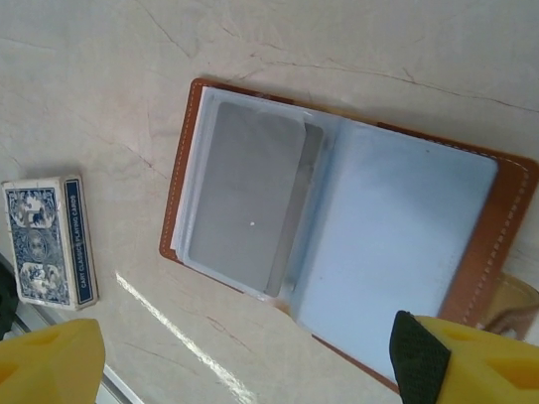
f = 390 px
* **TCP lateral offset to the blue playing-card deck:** 13 centimeters to the left
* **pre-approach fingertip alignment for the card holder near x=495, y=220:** 9 centimeters to the right; 0 centimeters up
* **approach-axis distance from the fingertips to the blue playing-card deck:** 15 centimeters
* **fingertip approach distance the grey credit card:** 10 centimeters
